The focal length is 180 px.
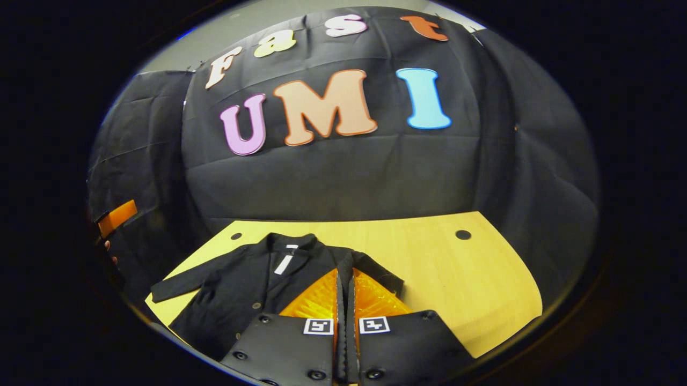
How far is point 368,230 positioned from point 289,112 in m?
0.59

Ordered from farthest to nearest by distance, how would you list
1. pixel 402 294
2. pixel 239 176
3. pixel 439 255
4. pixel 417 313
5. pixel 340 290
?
pixel 239 176
pixel 439 255
pixel 402 294
pixel 340 290
pixel 417 313

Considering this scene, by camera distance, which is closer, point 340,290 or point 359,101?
point 340,290

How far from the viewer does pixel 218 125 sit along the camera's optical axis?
633 mm

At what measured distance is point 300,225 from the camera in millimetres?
703

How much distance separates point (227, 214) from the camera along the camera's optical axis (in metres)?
0.85

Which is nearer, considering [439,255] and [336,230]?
[439,255]

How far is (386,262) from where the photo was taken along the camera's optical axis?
427 mm

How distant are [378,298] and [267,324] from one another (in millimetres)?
67

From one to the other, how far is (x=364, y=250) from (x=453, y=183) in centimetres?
46.6

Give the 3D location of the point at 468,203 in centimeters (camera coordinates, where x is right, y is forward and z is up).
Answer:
(54.8, 61.6, 3.1)

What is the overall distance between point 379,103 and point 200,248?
3.173 ft

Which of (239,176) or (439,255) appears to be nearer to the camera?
(439,255)

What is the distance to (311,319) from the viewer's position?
0.07 m

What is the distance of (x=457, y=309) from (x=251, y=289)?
1.529ft

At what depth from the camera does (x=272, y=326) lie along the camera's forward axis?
6.0 centimetres

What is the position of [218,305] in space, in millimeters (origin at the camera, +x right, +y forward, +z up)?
(-290, 279, -258)

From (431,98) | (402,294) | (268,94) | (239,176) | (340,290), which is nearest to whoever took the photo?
(340,290)

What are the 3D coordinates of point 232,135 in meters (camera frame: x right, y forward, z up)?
(-0.505, 0.652, 0.394)

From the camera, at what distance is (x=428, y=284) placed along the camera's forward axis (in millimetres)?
324

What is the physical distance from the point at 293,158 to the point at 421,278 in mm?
634

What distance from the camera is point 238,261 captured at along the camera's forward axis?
473 millimetres

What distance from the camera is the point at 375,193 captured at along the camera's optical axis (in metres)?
0.67
